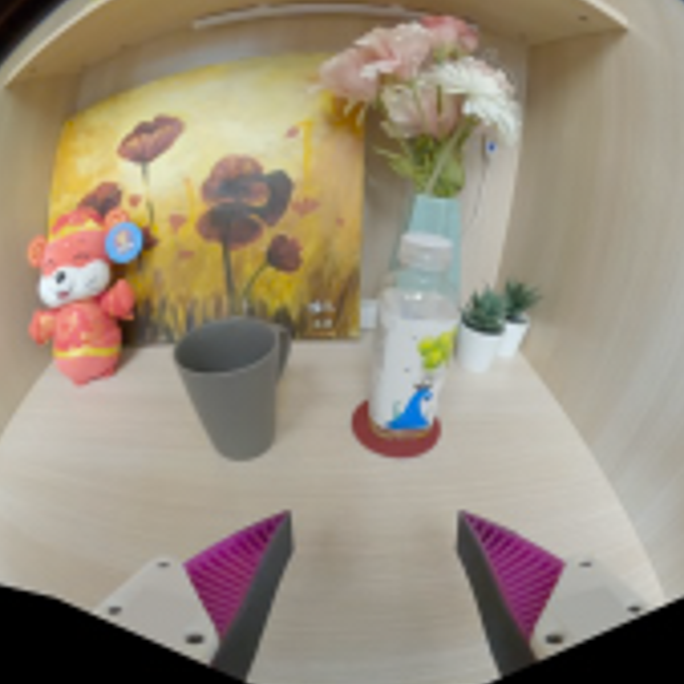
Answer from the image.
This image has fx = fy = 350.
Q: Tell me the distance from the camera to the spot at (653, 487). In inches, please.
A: Around 7.9 in.
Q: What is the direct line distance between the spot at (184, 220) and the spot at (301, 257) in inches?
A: Around 6.5 in.
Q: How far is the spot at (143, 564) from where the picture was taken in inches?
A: Around 7.8 in.
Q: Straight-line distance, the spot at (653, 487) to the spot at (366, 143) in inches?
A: Around 20.6 in.
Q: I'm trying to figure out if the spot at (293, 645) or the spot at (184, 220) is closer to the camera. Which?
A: The spot at (293, 645).
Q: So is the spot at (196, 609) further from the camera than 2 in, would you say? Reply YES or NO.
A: YES.
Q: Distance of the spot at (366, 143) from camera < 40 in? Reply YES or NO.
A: YES.
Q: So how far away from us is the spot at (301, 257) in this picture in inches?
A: Around 17.0 in.
